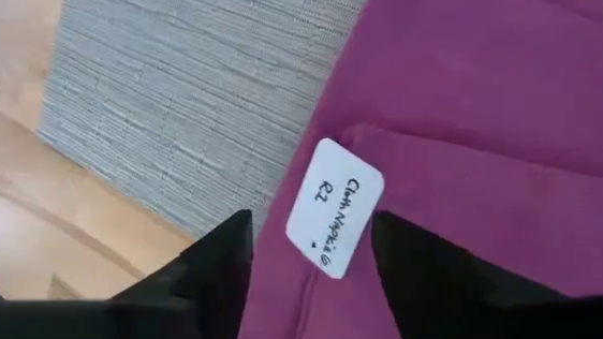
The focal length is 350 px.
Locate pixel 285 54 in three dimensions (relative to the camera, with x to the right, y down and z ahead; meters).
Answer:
(-0.007, -0.053, 0.159)

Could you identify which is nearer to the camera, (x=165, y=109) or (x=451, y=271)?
(x=451, y=271)

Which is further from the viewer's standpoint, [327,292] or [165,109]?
[165,109]

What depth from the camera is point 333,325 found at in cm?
16.3

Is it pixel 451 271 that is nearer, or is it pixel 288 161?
pixel 451 271

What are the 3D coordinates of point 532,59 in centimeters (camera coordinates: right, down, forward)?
(8.2, -3.9, 12.8)

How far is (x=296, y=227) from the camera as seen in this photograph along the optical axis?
0.160 metres

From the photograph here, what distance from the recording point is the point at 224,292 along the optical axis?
71 millimetres

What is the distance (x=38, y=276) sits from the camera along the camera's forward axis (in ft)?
0.780

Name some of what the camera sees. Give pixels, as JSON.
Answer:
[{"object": "white label", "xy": [334, 222]}]

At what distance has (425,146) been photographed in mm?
141

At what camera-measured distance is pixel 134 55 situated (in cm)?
18.9

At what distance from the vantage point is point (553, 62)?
0.126 meters

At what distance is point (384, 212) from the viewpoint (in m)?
0.104

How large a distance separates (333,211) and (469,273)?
3.32 inches

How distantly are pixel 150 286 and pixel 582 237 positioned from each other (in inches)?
5.62

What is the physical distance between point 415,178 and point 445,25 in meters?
0.060
